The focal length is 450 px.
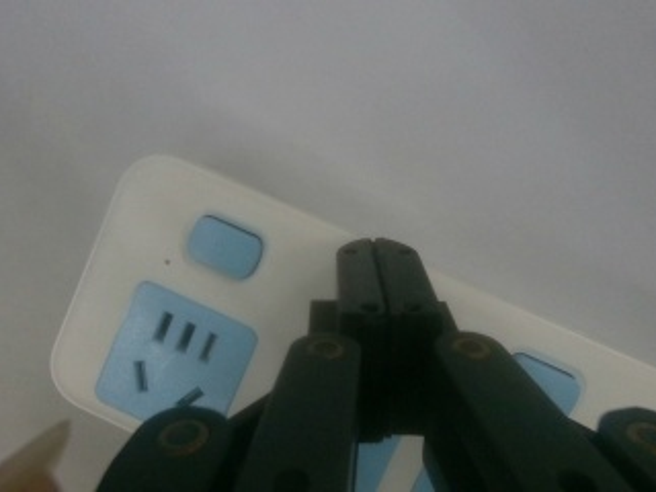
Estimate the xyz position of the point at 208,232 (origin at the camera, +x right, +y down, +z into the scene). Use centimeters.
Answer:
(-3.0, -0.3, 11.0)

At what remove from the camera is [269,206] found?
111 mm

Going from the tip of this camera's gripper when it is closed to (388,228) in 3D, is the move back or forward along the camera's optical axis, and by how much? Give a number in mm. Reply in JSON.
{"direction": "forward", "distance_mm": 26}

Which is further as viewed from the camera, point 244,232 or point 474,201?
point 474,201

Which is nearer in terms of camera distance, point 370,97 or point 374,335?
point 374,335

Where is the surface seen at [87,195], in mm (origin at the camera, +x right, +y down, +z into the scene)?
(-77, -16, 143)

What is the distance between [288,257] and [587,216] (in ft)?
0.305

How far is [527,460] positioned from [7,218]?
16.3 cm

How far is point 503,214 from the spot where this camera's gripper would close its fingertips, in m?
0.052

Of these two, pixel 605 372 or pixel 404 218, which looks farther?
pixel 404 218

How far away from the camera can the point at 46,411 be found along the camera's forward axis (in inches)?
5.83

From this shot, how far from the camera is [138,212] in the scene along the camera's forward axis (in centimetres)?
11.3

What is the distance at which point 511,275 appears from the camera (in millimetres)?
137

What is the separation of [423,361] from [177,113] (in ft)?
0.357

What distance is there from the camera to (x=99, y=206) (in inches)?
5.64

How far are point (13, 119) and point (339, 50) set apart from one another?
0.107 m

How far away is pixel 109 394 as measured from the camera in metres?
0.115

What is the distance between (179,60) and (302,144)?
1.84 inches

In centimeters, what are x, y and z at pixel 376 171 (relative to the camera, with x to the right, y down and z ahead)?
(1.5, -2.3, 13.7)

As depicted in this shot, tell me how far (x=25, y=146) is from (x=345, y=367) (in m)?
0.136

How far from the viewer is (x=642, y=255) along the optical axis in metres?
0.134

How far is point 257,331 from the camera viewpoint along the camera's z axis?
0.365ft

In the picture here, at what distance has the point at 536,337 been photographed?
0.353 ft

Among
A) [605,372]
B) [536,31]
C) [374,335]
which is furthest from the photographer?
[536,31]

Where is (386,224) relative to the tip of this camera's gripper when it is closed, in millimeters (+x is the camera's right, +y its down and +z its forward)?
(8, -13, 26)

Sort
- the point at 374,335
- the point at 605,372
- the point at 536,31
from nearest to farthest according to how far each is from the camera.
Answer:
the point at 374,335 → the point at 605,372 → the point at 536,31

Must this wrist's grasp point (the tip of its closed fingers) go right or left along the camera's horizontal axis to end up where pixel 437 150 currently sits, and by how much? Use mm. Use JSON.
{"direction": "right", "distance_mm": 23}
